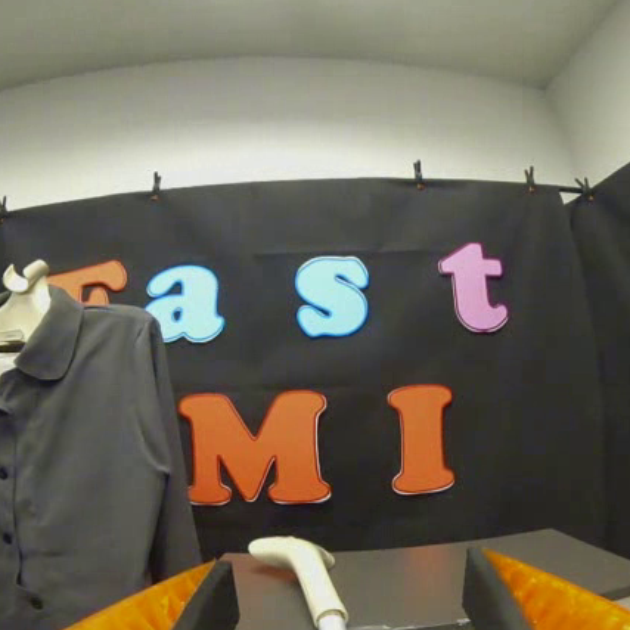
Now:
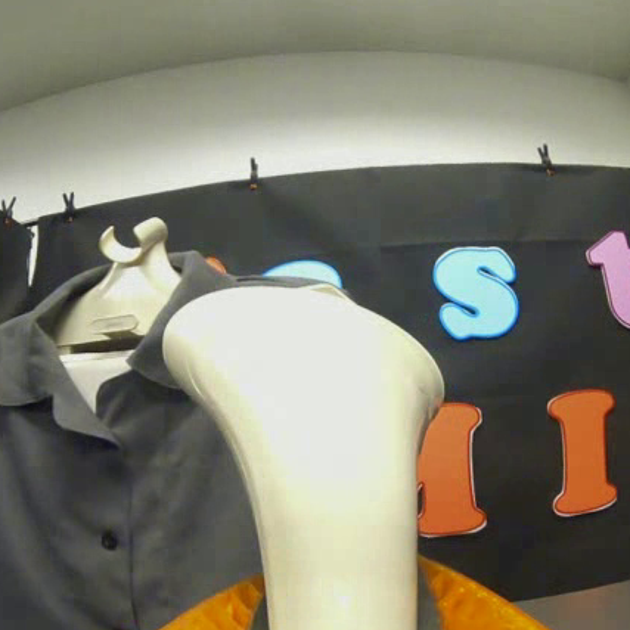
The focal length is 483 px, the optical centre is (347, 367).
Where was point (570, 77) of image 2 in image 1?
[488, 85]
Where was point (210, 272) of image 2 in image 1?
[67, 301]
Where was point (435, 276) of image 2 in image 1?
[297, 282]
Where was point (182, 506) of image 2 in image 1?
[44, 451]
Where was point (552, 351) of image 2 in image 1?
[398, 349]
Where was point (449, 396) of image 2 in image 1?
[298, 385]
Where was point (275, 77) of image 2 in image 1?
[201, 80]
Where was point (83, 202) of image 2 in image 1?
[14, 205]
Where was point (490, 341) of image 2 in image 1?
[340, 339]
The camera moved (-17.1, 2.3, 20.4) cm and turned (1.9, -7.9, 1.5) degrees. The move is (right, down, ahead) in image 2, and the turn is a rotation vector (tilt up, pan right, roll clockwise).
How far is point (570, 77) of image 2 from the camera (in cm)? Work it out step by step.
In image 1: (488, 85)
Lens distortion: too large to triangulate
Estimated depth ≈ 216.2 cm
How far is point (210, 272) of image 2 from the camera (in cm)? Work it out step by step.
In image 1: (67, 301)
Lens distortion: too large to triangulate
Estimated depth ≈ 40.0 cm
